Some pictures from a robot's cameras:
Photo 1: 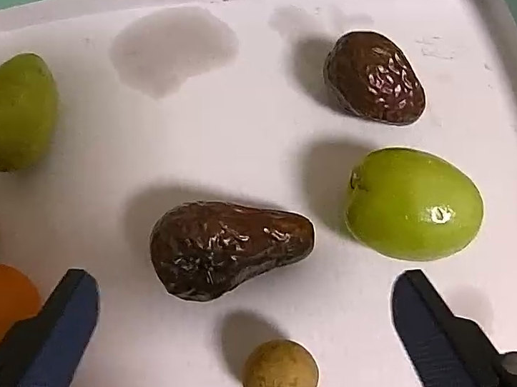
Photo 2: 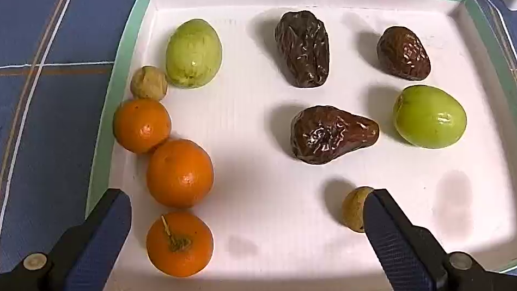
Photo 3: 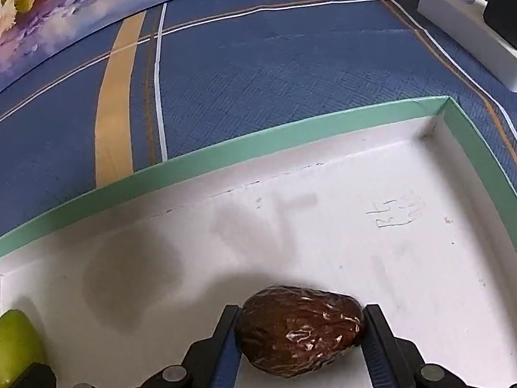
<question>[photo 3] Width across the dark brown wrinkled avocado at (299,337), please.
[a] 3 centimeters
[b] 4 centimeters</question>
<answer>[b]</answer>
